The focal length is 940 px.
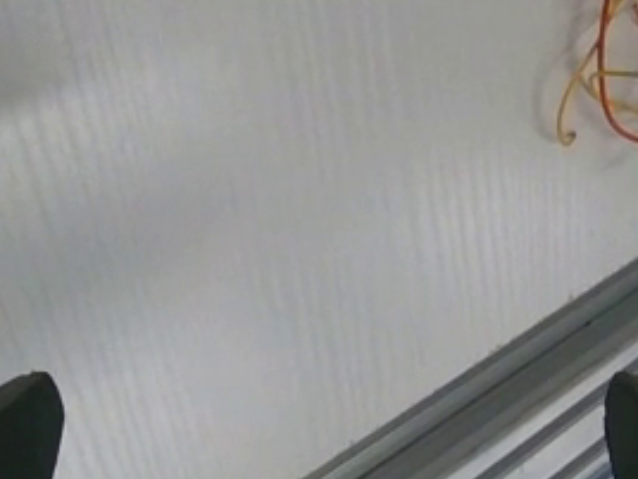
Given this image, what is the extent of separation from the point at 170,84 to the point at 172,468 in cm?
9.9

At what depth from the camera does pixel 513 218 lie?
289mm

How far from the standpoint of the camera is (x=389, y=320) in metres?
0.271

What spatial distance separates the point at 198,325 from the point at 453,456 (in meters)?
0.133

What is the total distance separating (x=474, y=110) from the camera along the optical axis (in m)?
0.261

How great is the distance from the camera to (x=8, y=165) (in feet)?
0.601

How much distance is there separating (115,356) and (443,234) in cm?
10.4

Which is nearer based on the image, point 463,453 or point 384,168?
point 384,168

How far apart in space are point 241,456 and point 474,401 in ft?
0.323

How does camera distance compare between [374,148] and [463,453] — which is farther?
[463,453]

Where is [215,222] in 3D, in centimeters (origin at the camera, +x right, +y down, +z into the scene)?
(-2.4, -0.4, 21.9)

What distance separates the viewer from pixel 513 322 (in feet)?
1.017

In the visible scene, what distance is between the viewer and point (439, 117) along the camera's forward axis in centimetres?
25.4

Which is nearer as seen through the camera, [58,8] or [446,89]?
[58,8]

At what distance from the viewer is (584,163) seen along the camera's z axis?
30.2 centimetres

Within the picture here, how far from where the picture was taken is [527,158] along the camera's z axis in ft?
0.931

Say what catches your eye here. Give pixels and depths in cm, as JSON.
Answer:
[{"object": "aluminium rail", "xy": [524, 392], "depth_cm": 33.5}]

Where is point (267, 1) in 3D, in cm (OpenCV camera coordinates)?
(-1.1, -5.2, 20.7)
